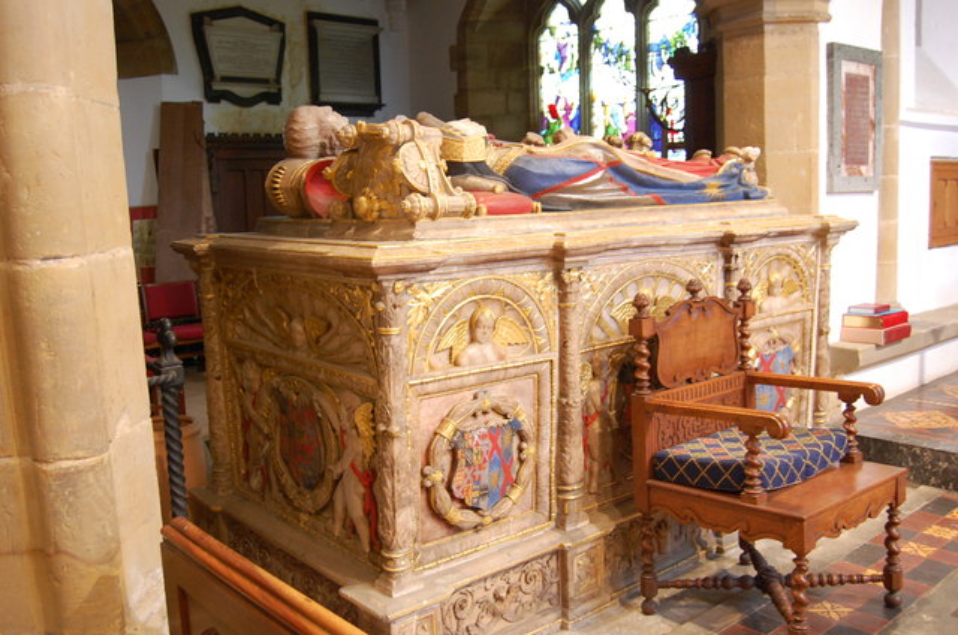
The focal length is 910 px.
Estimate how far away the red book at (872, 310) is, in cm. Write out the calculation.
Opposite edges: (847, 309), (891, 309)
Real size ≈ 26.5 cm
Apparent size = 891 − 847 = 44 px
Distance = focal length × real size / apparent size = 910 × 26.5 / 44 = 548.1 cm
